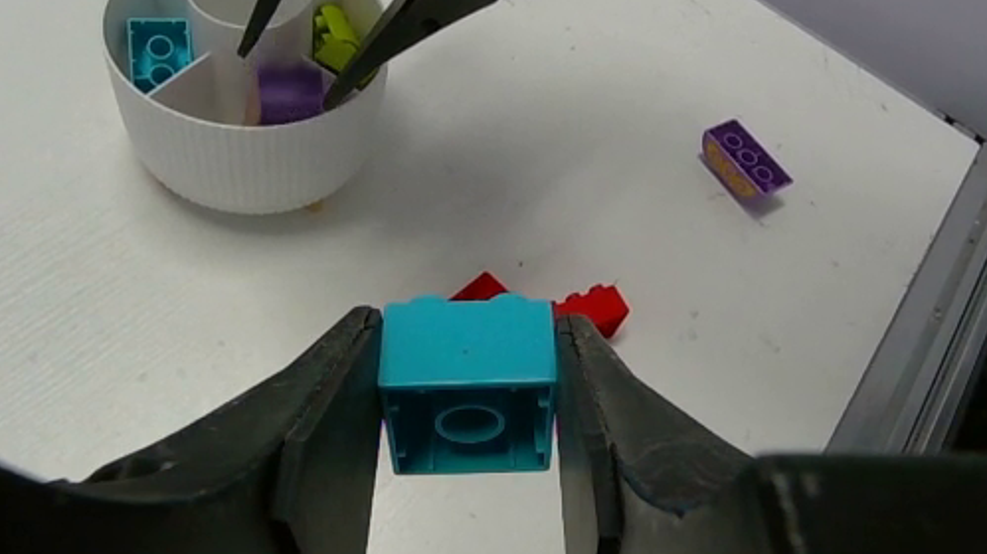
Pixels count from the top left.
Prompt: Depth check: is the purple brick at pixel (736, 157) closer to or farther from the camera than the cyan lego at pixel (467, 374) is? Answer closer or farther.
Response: farther

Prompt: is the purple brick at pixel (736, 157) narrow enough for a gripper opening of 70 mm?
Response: yes

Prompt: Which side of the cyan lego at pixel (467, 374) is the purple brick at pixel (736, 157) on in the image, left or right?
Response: right

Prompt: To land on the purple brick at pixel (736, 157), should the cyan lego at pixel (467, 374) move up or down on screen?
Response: up

